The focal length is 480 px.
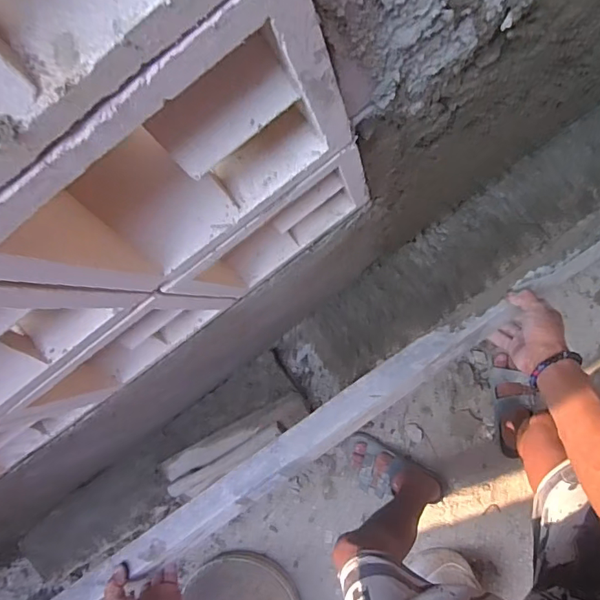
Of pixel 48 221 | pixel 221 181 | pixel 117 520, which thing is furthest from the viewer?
pixel 117 520

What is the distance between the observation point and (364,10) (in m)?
0.278

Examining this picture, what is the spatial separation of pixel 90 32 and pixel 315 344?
1.002m

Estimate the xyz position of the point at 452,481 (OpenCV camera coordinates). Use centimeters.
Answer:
(37.4, 44.6, 107.6)

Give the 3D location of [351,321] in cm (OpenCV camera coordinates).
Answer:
(12.9, 6.2, 112.4)

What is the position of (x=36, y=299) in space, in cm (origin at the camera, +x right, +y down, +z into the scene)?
(-15.5, 0.5, 31.7)

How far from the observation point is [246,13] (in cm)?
20.9

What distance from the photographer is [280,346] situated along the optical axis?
3.932ft

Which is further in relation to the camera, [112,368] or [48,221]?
[112,368]

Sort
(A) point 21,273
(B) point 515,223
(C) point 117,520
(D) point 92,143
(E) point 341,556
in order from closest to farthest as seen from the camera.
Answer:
(D) point 92,143, (A) point 21,273, (E) point 341,556, (B) point 515,223, (C) point 117,520

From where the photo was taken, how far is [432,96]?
0.437 metres

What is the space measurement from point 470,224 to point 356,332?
1.152 feet

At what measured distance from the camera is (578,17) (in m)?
0.460

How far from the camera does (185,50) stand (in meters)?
0.207

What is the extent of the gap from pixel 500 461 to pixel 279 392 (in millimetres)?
556

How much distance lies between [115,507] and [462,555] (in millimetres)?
902

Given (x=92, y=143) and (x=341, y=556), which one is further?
(x=341, y=556)

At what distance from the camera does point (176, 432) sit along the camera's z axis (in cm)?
121.8

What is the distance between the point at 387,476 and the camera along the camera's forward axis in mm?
1070

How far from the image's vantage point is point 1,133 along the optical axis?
193 millimetres

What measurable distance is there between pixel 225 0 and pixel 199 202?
7.35 inches

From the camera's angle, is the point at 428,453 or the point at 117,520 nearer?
the point at 428,453

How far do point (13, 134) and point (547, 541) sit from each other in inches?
25.77
